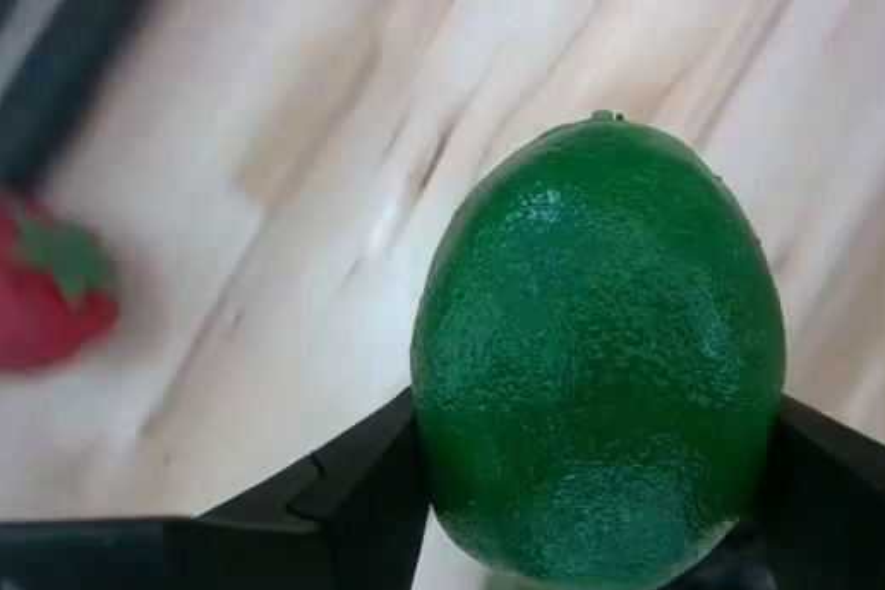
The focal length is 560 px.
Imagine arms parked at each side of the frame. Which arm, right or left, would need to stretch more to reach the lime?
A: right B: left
B
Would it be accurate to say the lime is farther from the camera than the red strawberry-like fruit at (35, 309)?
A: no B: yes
A
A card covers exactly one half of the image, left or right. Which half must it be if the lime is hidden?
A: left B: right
B
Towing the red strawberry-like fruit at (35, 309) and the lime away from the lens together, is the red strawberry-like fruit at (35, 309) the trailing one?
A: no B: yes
A
